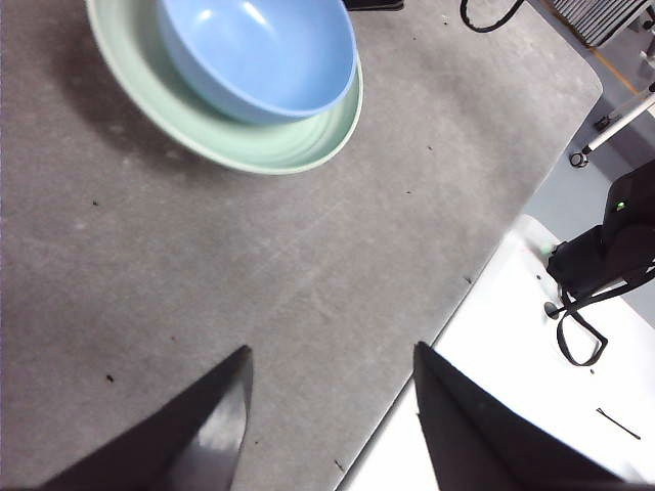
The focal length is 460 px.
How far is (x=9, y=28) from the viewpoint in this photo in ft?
1.173

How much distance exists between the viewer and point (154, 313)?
30.8 cm

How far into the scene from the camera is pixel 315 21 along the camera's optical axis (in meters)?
0.400

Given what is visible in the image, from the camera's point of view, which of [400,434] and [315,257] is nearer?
[400,434]

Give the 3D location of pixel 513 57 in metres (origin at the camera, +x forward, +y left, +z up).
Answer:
(0.723, -0.275, 0.292)

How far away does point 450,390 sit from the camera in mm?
93

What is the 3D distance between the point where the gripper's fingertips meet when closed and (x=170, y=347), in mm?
213

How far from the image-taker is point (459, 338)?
41.5 centimetres

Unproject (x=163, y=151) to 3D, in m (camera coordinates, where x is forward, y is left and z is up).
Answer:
(0.366, 0.135, 0.074)

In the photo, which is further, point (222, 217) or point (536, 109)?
point (536, 109)

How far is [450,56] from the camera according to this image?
25.20 inches

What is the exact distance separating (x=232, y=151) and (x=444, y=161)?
0.260m

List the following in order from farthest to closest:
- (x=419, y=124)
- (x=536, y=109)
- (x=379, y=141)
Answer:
(x=536, y=109)
(x=419, y=124)
(x=379, y=141)

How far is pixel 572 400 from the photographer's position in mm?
441

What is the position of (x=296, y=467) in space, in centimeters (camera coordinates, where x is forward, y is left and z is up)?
(30.4, 2.5, -14.5)

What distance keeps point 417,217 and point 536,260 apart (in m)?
0.157

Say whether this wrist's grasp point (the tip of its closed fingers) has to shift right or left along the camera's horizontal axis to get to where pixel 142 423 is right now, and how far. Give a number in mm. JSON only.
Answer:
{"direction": "left", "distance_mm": 35}

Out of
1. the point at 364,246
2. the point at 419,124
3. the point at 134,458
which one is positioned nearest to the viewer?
the point at 134,458

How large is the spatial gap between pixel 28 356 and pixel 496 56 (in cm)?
69.5

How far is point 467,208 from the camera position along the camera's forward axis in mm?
506

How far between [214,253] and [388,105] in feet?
0.939

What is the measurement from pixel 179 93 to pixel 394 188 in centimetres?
21.7

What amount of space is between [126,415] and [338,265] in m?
0.192

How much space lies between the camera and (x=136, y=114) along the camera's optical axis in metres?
0.372

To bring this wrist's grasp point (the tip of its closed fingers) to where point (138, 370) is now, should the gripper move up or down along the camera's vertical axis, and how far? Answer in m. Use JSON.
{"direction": "down", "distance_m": 0.047}

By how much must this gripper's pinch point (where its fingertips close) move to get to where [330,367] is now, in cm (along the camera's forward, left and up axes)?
(22.4, 0.5, -6.1)

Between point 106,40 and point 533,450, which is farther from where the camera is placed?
point 106,40
